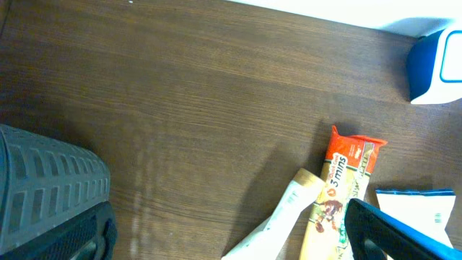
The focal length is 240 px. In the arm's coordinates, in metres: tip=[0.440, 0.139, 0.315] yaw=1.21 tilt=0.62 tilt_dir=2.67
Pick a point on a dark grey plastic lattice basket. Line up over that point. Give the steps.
Dark grey plastic lattice basket: at (55, 180)
Going straight down, the gripper lands at: (216, 178)
Error right in the image ≈ -0.167 m
Error up in the image ≈ 0.004 m
Image right, in the arm's axes = (cos(yaw), sin(yaw)) = (cos(1.21), sin(1.21)) = (0.353, 0.936)
Image up, in the arm's axes = (-sin(yaw), cos(yaw)) = (-0.936, 0.353)
Move = error right * image right + error up * image up = -0.167 * (0.353, 0.936) + 0.004 * (-0.936, 0.353) = (-0.063, -0.155) m
Target = tip + move = (0.440, 0.139) + (-0.063, -0.155) = (0.377, -0.016) m
Length of the move = sqrt((-0.063)^2 + (-0.155)^2) = 0.167 m
Lined up to begin with (within 0.02 m)? 0.167 >= 0.02, so no
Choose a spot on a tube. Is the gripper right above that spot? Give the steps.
Tube: at (260, 245)
Going straight down, the gripper lands at: (216, 178)
Error right in the image ≈ 0.077 m
Error up in the image ≈ -0.113 m
Image right, in the arm's axes = (cos(yaw), sin(yaw)) = (cos(1.21), sin(1.21)) = (0.353, 0.936)
Image up, in the arm's axes = (-sin(yaw), cos(yaw)) = (-0.936, 0.353)
Move = error right * image right + error up * image up = 0.077 * (0.353, 0.936) + (-0.113) * (-0.936, 0.353) = (0.133, 0.032) m
Target = tip + move = (0.440, 0.139) + (0.133, 0.032) = (0.573, 0.171) m
Length of the move = sqrt(0.133^2 + 0.032^2) = 0.137 m
Lined up (within 0.02 m)? 0.137 >= 0.02, so no
